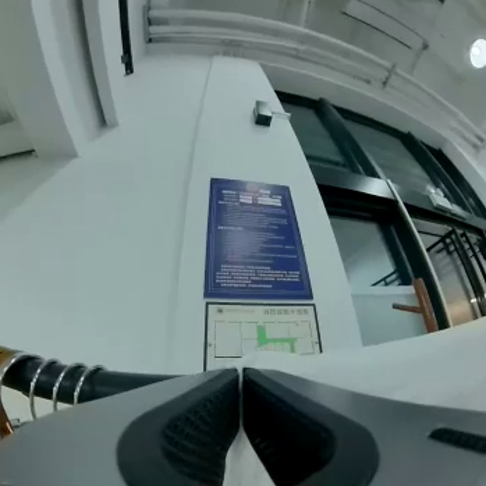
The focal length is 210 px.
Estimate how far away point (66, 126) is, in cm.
61.1
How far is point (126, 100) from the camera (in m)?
1.023
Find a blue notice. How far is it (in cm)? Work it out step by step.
Location: (255, 244)
Endpoints: (208, 238), (301, 241)
Apparent span = sqrt((301 - 208)^2 + (241 - 238)^2) = 93 px
True span ≈ 29.2 cm
Distance from the camera = focal length * true span / apparent span = 210 * 29.2 / 93 = 65.9 cm
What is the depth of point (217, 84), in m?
1.272
